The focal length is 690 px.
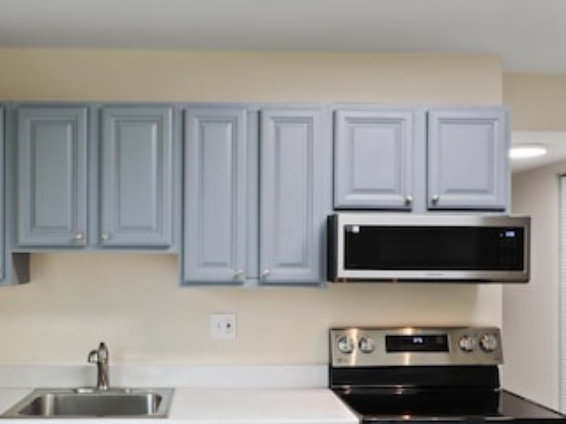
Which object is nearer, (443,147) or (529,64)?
(443,147)

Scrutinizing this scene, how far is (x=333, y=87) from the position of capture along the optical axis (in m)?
3.23

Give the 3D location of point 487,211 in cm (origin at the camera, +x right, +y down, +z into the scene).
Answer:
(84, 0, 301)

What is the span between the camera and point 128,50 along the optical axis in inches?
123

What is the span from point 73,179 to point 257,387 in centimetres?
122

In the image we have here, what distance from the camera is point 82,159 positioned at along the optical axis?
109 inches

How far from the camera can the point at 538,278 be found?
492cm

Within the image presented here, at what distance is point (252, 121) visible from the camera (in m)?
2.90

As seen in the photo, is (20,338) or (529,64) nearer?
(20,338)

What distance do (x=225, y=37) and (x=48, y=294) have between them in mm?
1373

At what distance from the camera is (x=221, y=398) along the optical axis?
2805 mm

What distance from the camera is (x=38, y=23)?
2.75 m

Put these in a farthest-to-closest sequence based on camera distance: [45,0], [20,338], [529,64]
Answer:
[529,64], [20,338], [45,0]

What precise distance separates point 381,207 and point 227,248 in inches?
26.0

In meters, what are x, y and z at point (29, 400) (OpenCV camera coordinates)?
(-1.04, 0.77, 2.69)

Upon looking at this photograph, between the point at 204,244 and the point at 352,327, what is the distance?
0.81 m

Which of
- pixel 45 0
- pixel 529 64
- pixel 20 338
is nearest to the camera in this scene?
pixel 45 0

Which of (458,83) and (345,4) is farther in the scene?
(458,83)

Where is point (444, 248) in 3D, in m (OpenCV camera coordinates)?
(0.64, 0.15, 2.88)

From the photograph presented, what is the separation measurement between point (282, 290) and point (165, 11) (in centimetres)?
130

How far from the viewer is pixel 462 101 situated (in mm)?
3302

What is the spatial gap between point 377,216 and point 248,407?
3.00ft

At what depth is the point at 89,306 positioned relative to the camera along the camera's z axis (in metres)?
3.04
